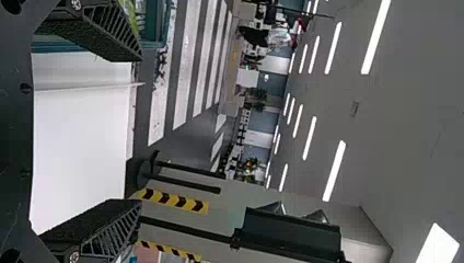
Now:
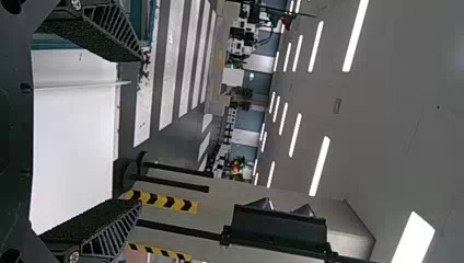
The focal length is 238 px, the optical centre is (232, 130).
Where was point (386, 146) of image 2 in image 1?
[406, 152]
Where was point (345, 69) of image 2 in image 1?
[364, 72]
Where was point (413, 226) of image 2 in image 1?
[435, 237]
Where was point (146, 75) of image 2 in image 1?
[162, 75]
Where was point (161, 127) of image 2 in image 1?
[175, 127]
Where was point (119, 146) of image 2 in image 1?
[134, 145]
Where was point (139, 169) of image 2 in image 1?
[152, 168]
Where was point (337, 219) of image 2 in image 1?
[352, 227]
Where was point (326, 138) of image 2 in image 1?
[342, 142]
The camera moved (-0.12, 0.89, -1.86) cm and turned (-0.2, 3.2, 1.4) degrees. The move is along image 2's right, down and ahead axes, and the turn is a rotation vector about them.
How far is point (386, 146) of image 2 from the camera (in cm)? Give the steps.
Match in image 1: (406, 152)
Lens distortion: small
With the camera's turn undone = (406, 152) rotated by (0.2, -3.2, -1.4) degrees = (387, 146)
Disparity in x = 387 − 386 = 1 px, too small to triangulate
Depth ≈ 254.2 cm
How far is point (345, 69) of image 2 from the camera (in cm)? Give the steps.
Match in image 1: (364, 72)
Lens distortion: small
With the camera's turn undone = (364, 72) rotated by (0.2, -3.2, -1.4) degrees = (346, 70)
Disparity in x = 346 − 345 = 1 px, too small to triangulate
Depth ≈ 396.7 cm
